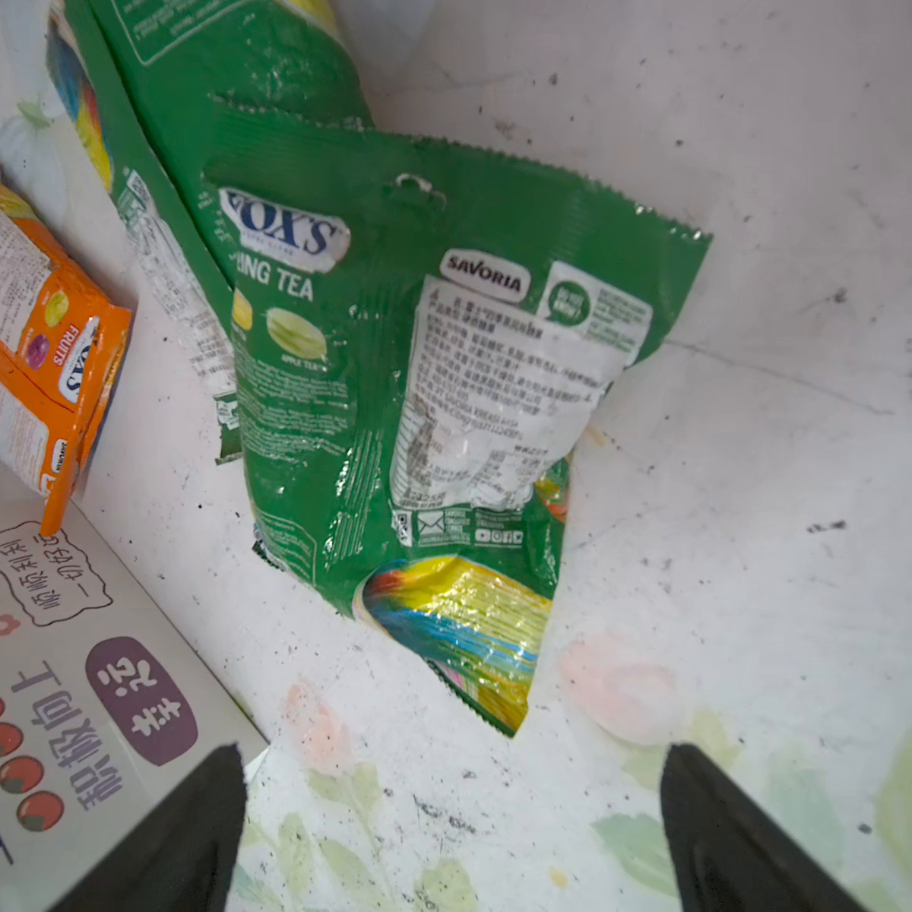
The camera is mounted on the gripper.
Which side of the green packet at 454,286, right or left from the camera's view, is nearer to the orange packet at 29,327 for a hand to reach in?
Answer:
left
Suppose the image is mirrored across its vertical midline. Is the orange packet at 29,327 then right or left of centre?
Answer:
right
